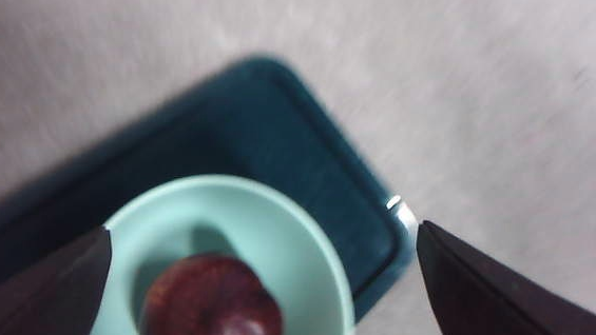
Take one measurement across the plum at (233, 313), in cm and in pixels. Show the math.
Real span ≈ 5.9 cm
Edges: (145, 313), (281, 313)
Span in the image = 281 − 145 = 136 px
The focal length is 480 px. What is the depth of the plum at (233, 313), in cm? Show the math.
Depth = focal length × real span ÷ span in the image = 480 × 5.9 ÷ 136 = 20.8 cm
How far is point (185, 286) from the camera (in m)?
0.205
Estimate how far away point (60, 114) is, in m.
0.264
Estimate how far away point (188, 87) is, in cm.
29.3
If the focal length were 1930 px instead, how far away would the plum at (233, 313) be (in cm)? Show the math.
Depth = focal length × real span ÷ span in the image = 1930 × 5.9 ÷ 136 = 83.7 cm
